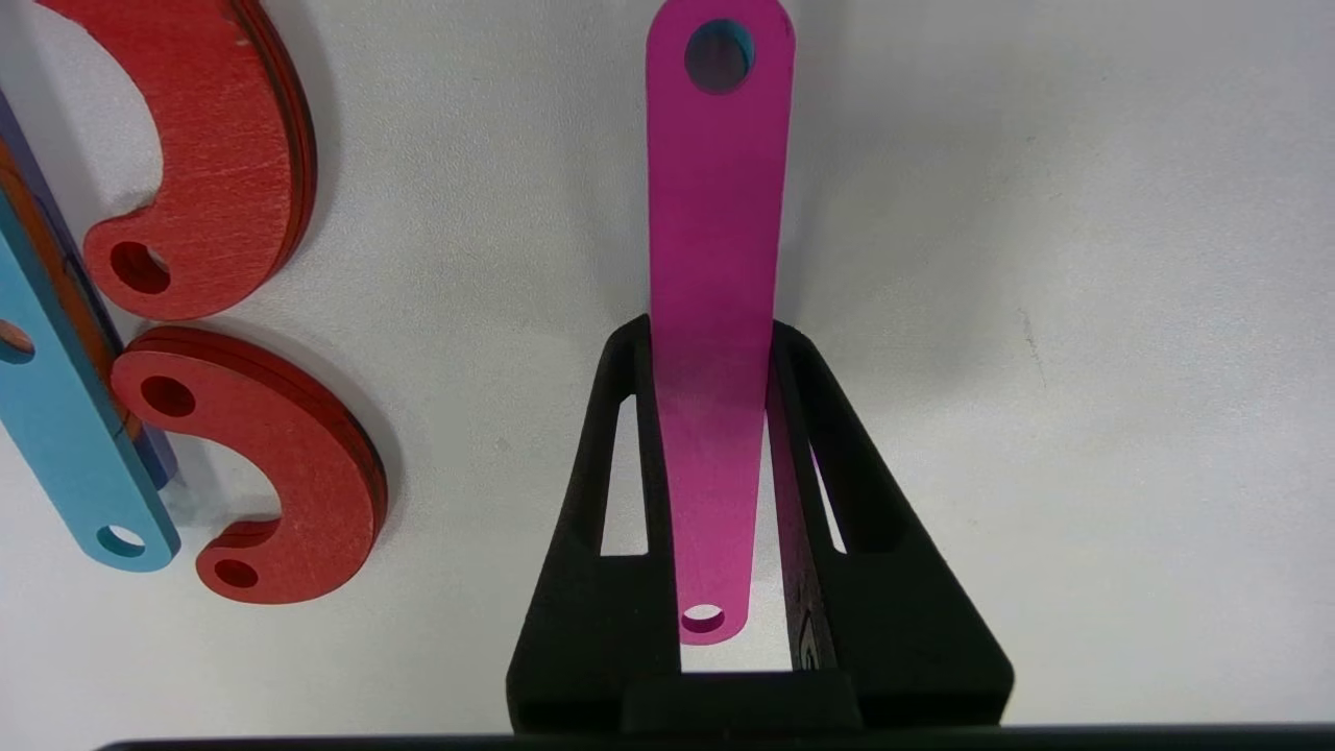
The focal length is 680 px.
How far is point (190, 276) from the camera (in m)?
0.114
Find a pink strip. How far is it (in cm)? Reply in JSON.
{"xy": [717, 313], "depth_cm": 10.3}
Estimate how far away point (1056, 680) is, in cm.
17.8
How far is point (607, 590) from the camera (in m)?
0.075
